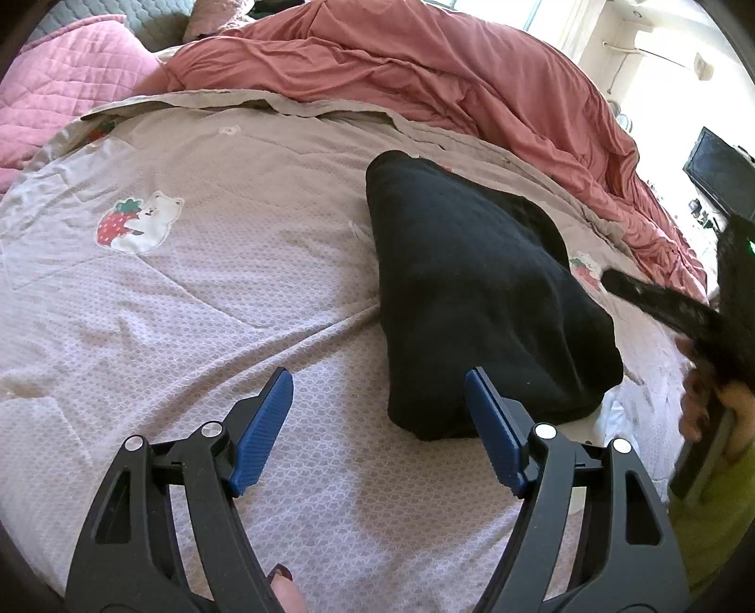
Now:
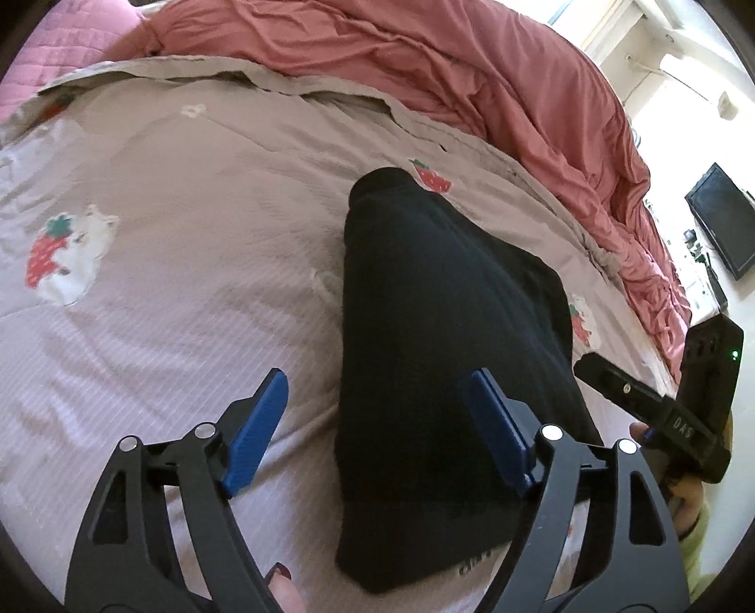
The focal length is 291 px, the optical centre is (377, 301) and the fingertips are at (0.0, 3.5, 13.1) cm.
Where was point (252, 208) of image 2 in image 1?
[295, 189]
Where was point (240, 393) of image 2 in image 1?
[301, 295]
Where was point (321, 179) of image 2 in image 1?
[346, 170]
